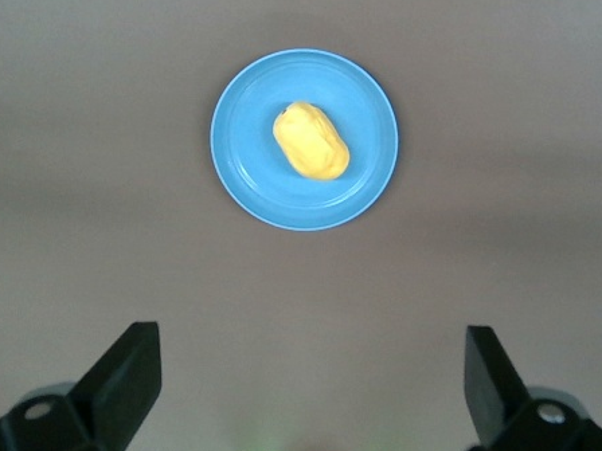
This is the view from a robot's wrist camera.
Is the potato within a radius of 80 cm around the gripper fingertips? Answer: yes
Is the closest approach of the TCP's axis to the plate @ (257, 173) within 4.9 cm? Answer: no
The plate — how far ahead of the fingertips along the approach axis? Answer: ~41.4 cm
